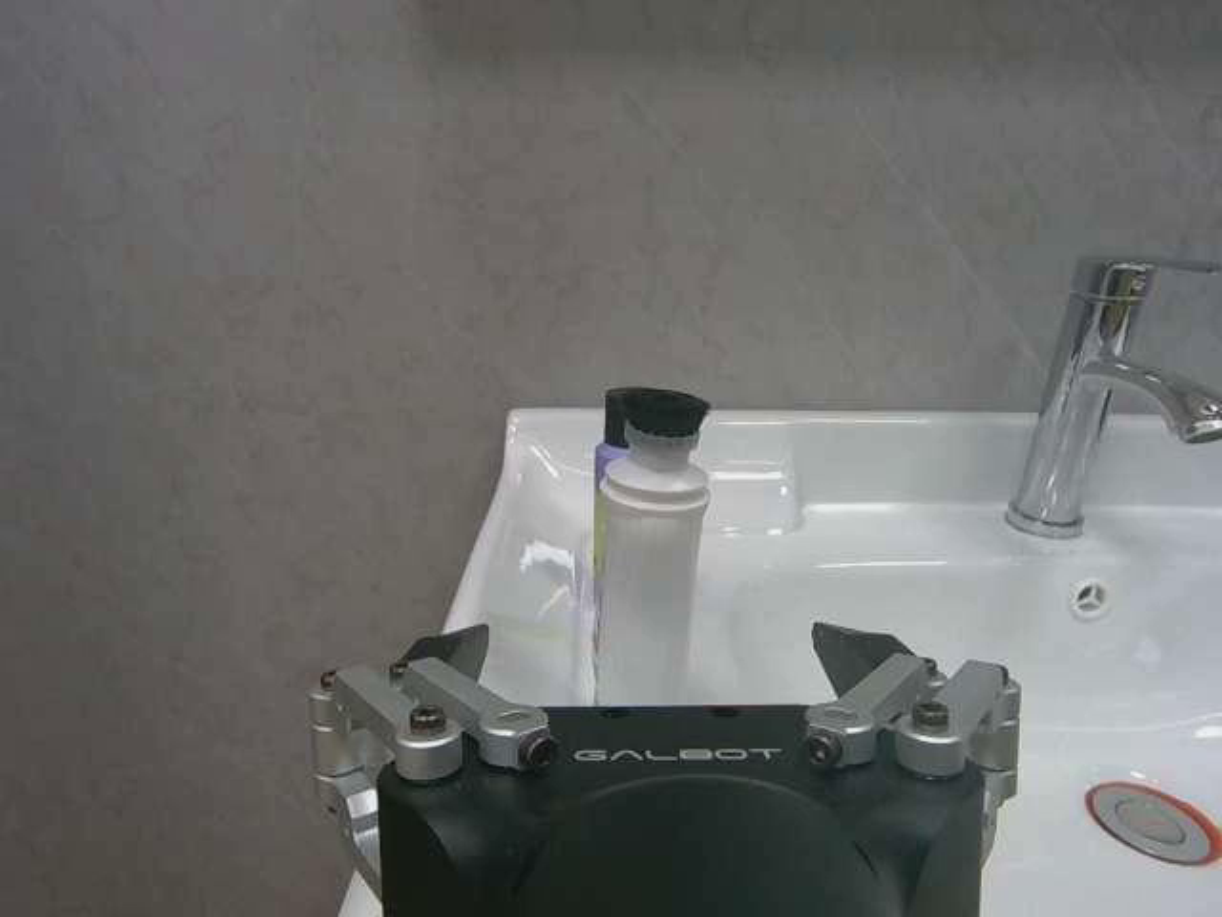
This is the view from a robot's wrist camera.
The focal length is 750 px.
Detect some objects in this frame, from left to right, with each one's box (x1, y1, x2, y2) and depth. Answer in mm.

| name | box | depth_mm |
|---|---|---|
| white ceramic sink | [447, 411, 1222, 917] | 505 |
| white plastic bottle | [594, 390, 710, 705] | 259 |
| chrome faucet | [1006, 258, 1222, 539] | 474 |
| sink drain plug | [1086, 781, 1222, 865] | 452 |

